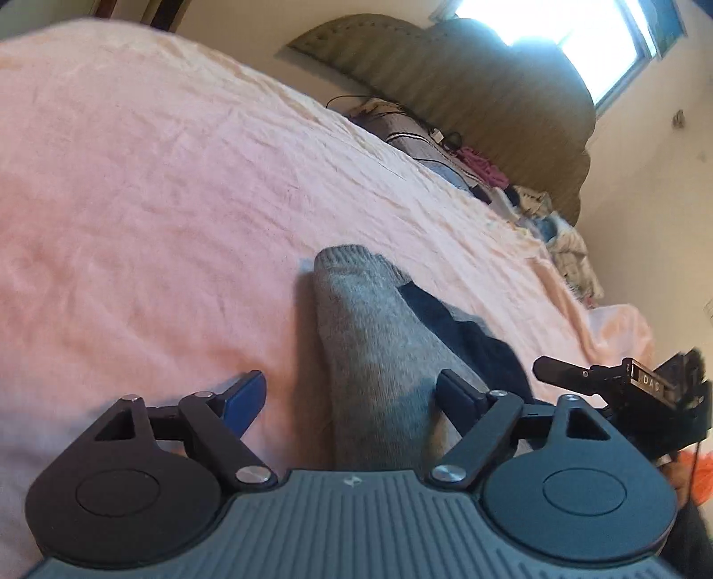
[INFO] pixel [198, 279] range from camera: 16.5 cm
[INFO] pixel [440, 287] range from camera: 32.6 cm
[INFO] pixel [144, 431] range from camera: 6.9 cm
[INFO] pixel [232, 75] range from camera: 36.5 cm
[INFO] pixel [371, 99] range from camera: 108.1 cm
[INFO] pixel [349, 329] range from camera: 16.4 cm
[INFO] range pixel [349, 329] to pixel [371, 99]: 119.0 cm
